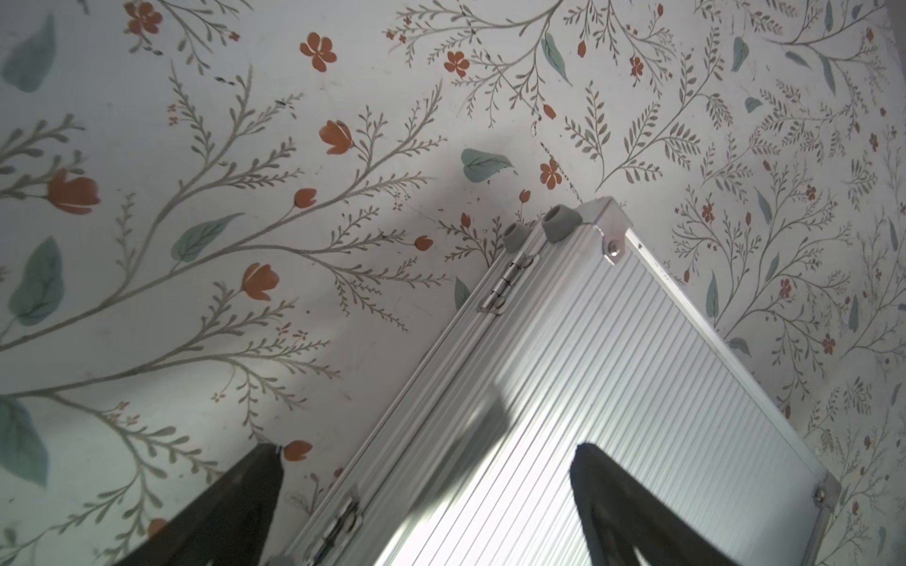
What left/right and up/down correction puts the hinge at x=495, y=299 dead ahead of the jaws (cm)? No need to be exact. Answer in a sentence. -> Lining the jaws up with the hinge at x=495, y=299 requires a translation of 3 cm to the right and 2 cm up.
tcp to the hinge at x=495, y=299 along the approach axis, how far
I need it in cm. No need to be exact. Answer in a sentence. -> In the pointing direction, the distance still to close between the jaws and the hinge at x=495, y=299 is 6 cm.
